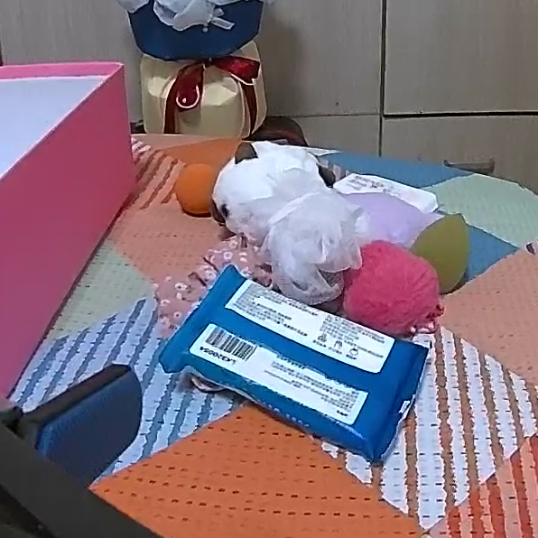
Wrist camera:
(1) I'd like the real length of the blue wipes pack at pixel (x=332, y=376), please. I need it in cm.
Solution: I make the blue wipes pack at pixel (x=332, y=376) about 12.4 cm.
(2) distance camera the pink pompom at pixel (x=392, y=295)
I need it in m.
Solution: Around 0.380 m.
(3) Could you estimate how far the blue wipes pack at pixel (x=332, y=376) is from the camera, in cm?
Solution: 33.2 cm or so.
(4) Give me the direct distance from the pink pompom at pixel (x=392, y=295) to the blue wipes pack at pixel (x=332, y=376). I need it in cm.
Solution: I'd say 6.8 cm.
